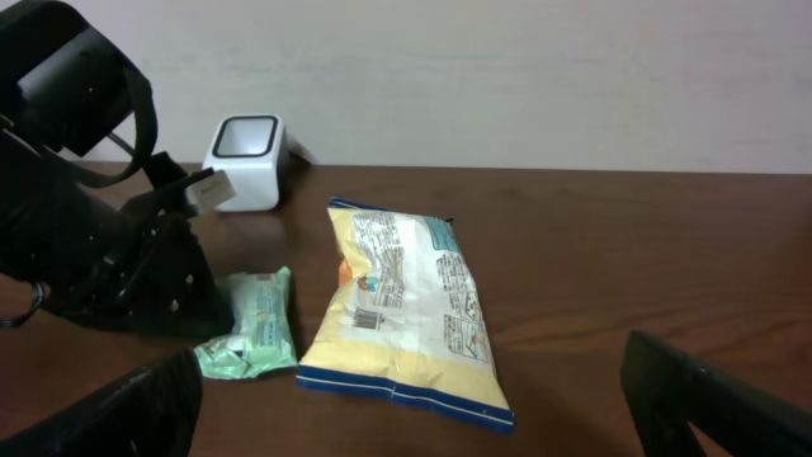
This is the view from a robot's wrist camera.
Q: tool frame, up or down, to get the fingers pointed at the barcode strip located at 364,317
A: down
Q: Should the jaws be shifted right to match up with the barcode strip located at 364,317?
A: no
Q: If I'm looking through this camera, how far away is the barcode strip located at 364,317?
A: 27 centimeters
